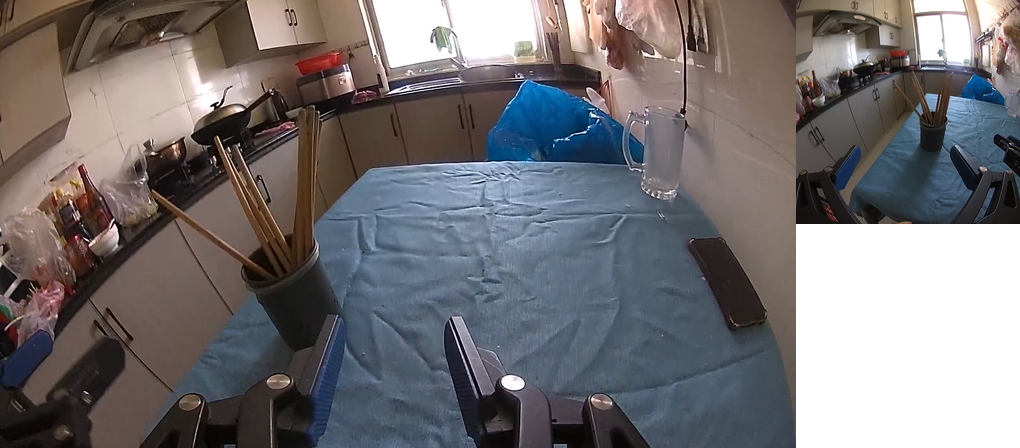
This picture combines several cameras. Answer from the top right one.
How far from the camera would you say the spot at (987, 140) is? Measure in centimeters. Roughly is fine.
31 cm
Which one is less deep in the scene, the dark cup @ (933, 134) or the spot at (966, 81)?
the dark cup @ (933, 134)
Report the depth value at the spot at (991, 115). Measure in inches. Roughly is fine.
17 in
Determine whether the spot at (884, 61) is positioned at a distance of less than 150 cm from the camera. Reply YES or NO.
YES
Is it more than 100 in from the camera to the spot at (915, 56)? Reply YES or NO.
NO
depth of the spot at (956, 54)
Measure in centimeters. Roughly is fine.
172 cm
